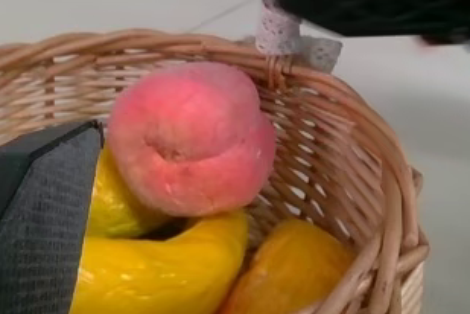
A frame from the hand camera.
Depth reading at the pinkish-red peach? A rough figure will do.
22 centimetres

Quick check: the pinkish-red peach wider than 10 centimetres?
No

